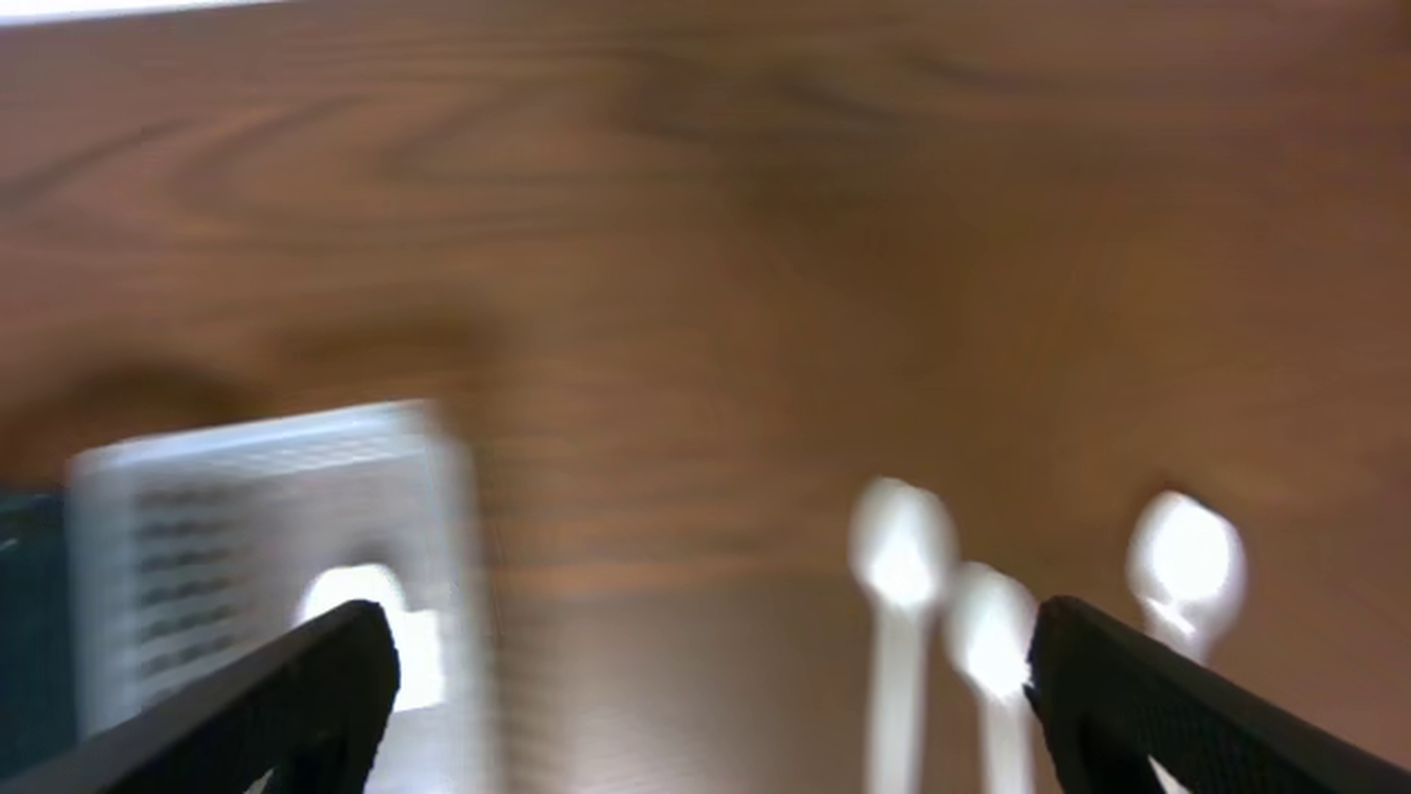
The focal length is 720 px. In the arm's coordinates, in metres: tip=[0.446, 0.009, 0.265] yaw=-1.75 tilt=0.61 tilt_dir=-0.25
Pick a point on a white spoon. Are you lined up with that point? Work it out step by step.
White spoon: pixel (905, 537)
Going straight down, the gripper lands at: (674, 556)
Error right in the picture ≈ 0.119 m
Error up in the picture ≈ 0.009 m
Picture right, in the arm's axes = (cos(yaw), sin(yaw)) = (cos(-1.75), sin(-1.75)) = (-0.178, -0.984)
Picture up, in the arm's axes = (-sin(yaw), cos(yaw)) = (0.984, -0.178)
Move = error right · picture right + error up · picture up = 0.119 · (-0.178, -0.984) + 0.009 · (0.984, -0.178) = (-0.012, -0.119) m
New position = tip + move = (0.446, 0.009) + (-0.012, -0.119) = (0.434, -0.110) m
Length of the move = √((-0.012)² + (-0.119)²) = 0.120 m
Lined up (within 0.02 m)? 0.120 ≥ 0.02, so no
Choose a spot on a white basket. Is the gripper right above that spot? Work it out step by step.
White basket: pixel (223, 510)
Going straight down, the gripper lands at: (674, 556)
Error right in the picture ≈ -0.218 m
Error up in the picture ≈ 0.021 m
Picture right, in the arm's axes = (cos(yaw), sin(yaw)) = (cos(-1.75), sin(-1.75)) = (-0.178, -0.984)
Picture up, in the arm's axes = (-sin(yaw), cos(yaw)) = (0.984, -0.178)
Move = error right · picture right + error up · picture up = -0.218 · (-0.178, -0.984) + 0.021 · (0.984, -0.178) = (0.059, 0.211) m
New position = tip + move = (0.446, 0.009) + (0.059, 0.211) = (0.505, 0.220) m
Length of the move = √(0.059² + 0.211²) = 0.219 m
Lined up (within 0.02 m)? 0.219 ≥ 0.02, so no
